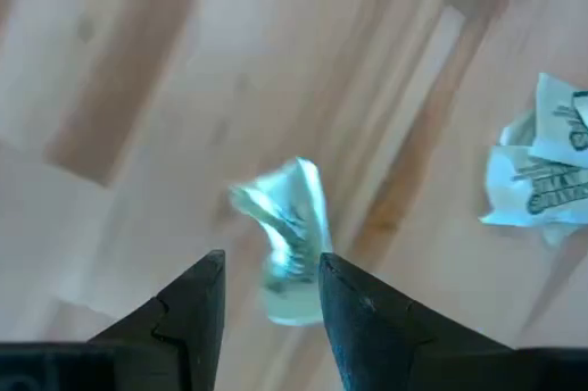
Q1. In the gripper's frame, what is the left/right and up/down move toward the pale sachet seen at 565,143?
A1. The gripper should go 12 centimeters to the right and 3 centimeters up.

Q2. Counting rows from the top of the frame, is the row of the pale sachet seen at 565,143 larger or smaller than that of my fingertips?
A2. The row number is smaller for the pale sachet seen at 565,143.

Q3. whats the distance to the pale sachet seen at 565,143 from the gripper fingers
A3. Something like 14 centimeters.

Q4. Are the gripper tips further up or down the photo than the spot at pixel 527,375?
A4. In the photo, the gripper tips appear further up.

